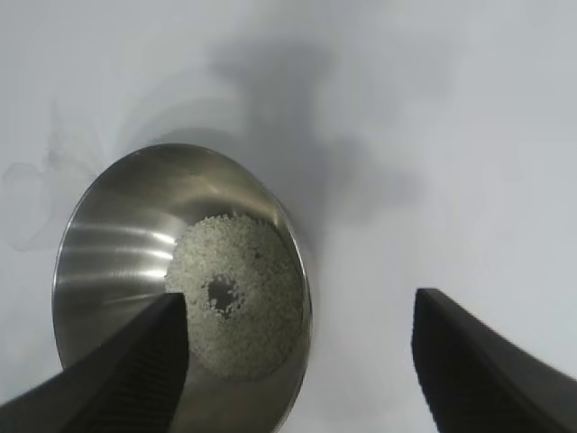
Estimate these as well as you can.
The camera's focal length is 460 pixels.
Farther one, point (198, 238) or point (498, 115)?

Point (198, 238).

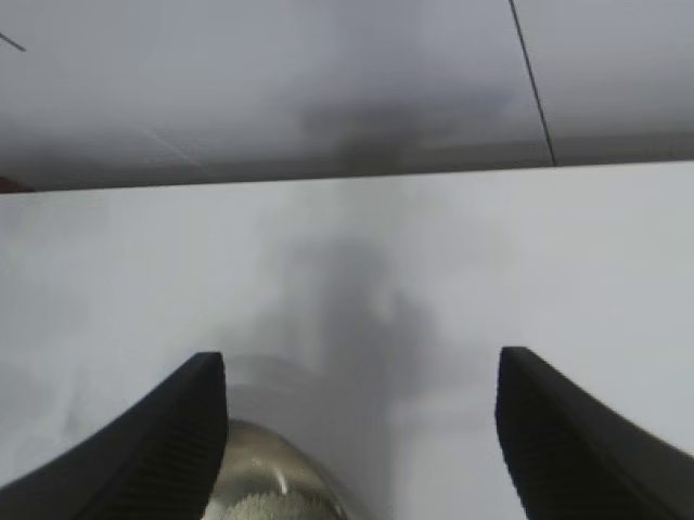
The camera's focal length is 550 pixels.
Farther one, point (113, 78) or point (616, 424)?

Point (113, 78).

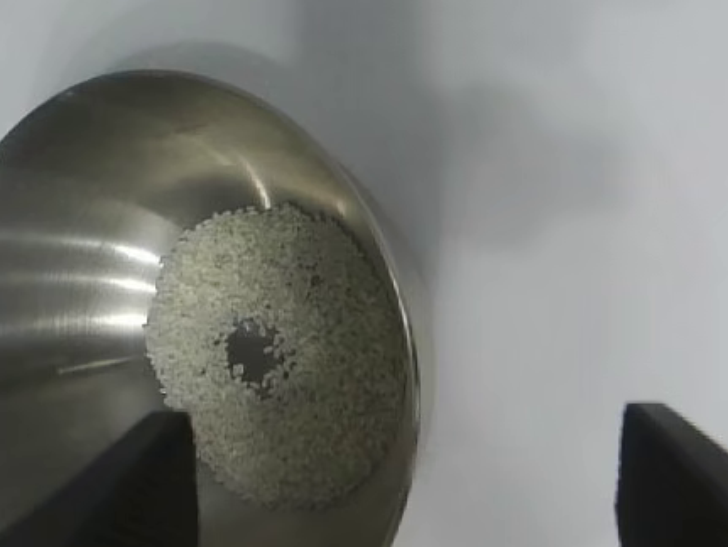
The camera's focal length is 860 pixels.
Farther one, point (152, 306) or point (169, 487)?

Point (152, 306).

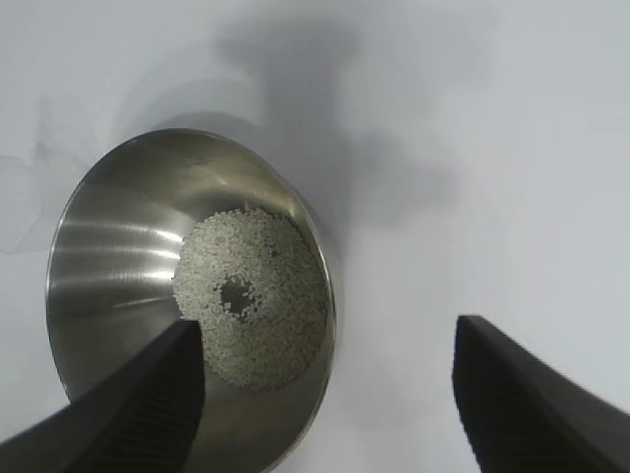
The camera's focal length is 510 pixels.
Farther one, point (141, 50) or point (507, 60)?

Point (141, 50).

